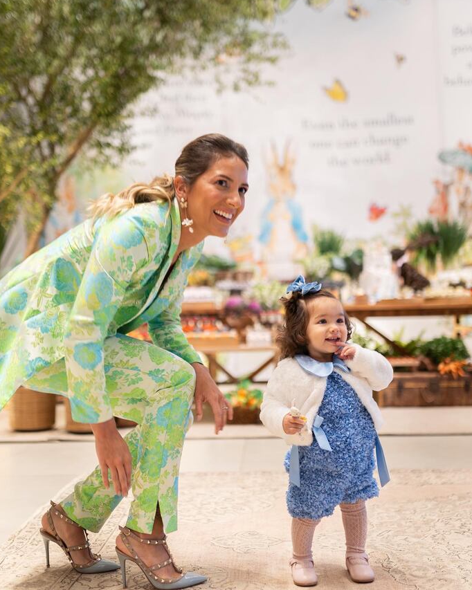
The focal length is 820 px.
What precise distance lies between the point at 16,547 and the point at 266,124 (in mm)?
6986

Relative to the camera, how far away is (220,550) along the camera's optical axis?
9.35 feet

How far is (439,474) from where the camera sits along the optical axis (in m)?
4.02

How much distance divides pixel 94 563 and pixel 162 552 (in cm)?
31

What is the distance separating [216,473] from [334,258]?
4.21m

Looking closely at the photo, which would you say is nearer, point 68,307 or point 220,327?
point 68,307

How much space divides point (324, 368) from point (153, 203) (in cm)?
75

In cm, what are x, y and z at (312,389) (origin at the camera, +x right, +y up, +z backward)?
(24, -30, -258)

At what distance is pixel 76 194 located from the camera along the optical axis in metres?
9.35

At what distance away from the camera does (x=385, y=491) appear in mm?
3718

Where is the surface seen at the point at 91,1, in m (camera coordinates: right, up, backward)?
(-1.38, 2.79, -7.81)

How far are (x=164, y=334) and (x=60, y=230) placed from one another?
6919 mm

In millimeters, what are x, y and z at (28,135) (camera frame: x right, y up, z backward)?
(-2007, 1536, -7912)

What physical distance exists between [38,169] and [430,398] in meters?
4.10

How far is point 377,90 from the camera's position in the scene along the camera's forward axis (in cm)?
909

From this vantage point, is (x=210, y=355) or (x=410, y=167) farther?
(x=410, y=167)

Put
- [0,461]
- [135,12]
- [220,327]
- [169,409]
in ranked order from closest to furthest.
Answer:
1. [169,409]
2. [0,461]
3. [220,327]
4. [135,12]

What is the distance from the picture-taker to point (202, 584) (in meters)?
2.49

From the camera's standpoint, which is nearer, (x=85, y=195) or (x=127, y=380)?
(x=127, y=380)

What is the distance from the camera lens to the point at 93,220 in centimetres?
259

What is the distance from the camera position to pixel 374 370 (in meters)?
2.59

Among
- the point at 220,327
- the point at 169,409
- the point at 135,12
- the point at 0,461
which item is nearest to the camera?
the point at 169,409

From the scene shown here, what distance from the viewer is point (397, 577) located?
8.28 ft
